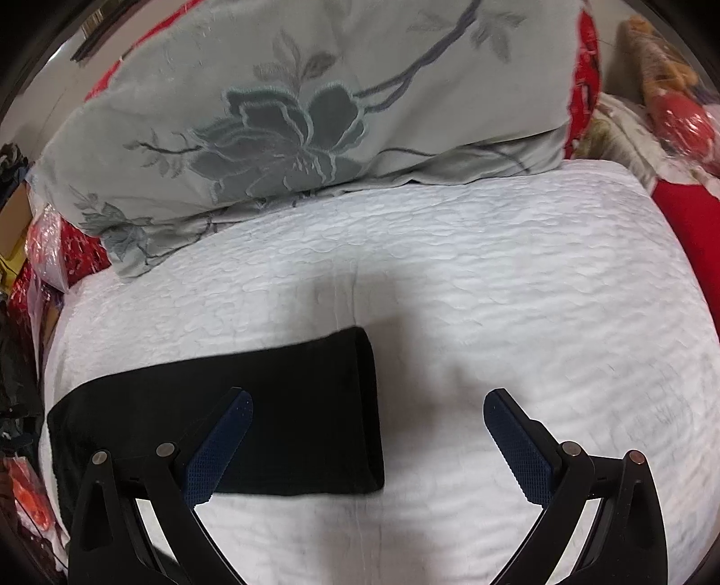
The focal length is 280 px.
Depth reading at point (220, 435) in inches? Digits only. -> 3.0
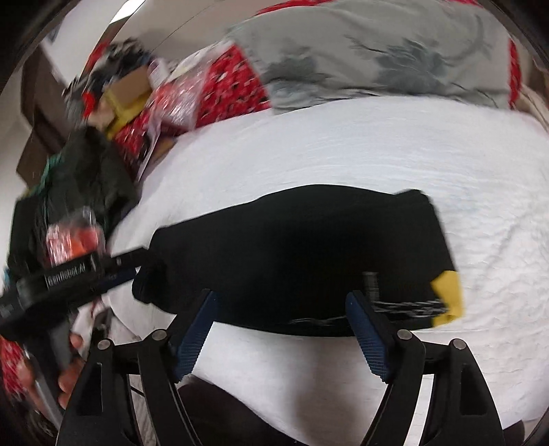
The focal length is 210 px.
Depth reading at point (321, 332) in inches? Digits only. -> 6.7
